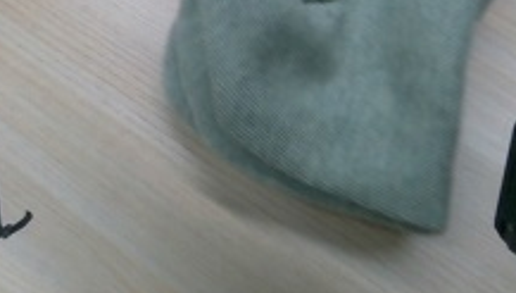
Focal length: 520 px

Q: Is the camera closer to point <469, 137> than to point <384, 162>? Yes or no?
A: no
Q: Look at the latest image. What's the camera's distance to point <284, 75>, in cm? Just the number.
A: 13.0
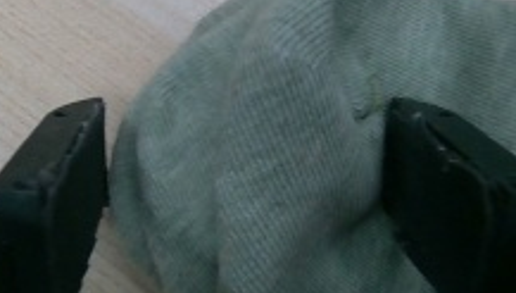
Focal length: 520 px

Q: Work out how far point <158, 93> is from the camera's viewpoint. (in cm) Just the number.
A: 9.2
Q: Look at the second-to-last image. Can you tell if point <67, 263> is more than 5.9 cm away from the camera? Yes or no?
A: yes
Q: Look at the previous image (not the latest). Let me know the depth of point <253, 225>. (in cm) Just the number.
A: 14.8
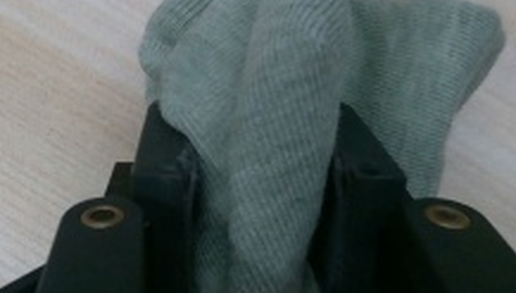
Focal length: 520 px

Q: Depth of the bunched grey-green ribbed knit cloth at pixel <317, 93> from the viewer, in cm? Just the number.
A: 8.0
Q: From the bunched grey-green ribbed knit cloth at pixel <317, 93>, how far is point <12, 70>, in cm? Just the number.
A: 8.2
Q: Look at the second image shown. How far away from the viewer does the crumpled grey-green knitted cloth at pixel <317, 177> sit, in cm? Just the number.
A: 8.5
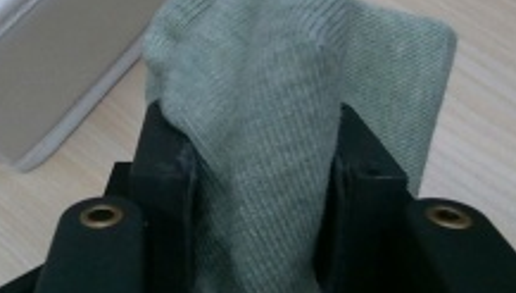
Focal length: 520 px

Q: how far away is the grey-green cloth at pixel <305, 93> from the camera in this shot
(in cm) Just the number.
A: 8.0
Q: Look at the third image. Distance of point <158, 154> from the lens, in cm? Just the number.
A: 8.2
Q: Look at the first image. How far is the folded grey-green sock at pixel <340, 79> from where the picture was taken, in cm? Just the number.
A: 13.7
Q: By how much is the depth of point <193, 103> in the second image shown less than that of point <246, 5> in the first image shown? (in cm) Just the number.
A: 3.3
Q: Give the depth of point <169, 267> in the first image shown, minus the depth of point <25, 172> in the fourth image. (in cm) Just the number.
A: -10.7
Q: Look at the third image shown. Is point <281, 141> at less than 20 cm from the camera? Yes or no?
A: yes
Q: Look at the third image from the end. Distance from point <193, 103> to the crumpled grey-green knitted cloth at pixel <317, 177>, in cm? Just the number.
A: 2.5
